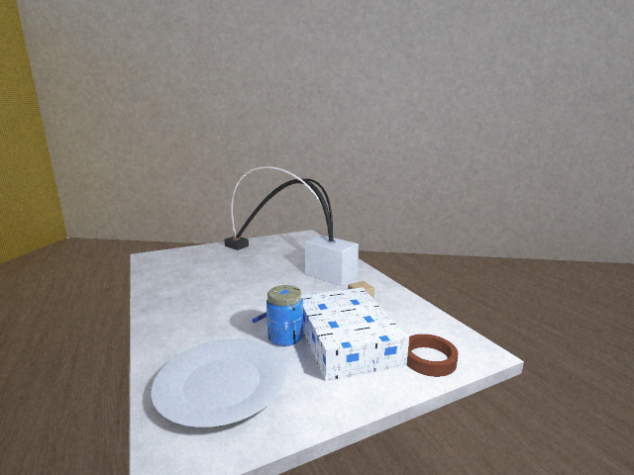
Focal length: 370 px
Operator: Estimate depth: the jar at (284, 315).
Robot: 27.9 inches
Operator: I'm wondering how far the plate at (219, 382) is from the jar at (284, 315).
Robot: 6.4 inches
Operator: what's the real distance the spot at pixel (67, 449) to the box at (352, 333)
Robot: 64.8 inches
